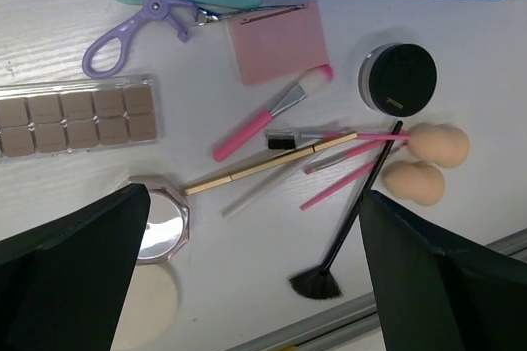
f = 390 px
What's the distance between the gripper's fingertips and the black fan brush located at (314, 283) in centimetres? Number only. 26.4
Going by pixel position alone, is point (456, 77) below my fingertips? no
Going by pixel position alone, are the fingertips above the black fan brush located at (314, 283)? yes
